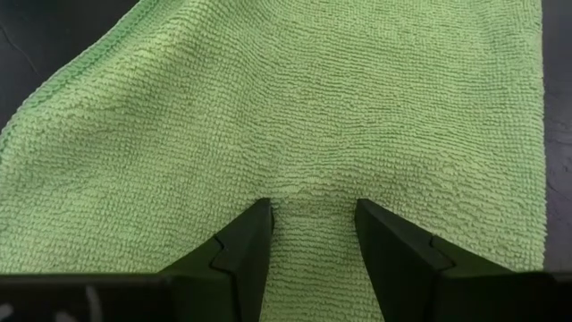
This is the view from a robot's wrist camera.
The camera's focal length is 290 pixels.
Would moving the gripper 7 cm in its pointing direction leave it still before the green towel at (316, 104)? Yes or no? No
